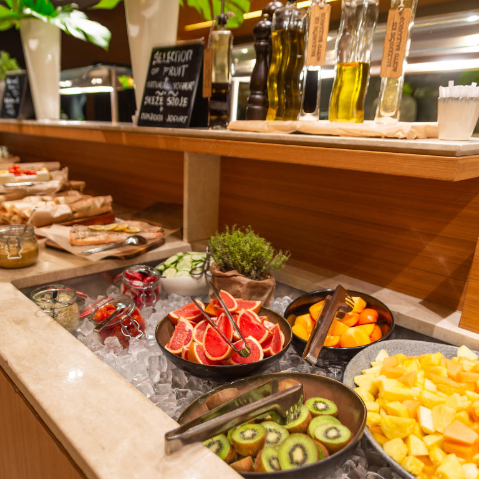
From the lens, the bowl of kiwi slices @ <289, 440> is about 761 mm away.
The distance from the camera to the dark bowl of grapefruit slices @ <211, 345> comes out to 970 mm.
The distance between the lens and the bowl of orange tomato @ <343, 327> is 1041 mm.
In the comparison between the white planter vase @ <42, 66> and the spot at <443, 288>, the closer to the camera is the spot at <443, 288>.
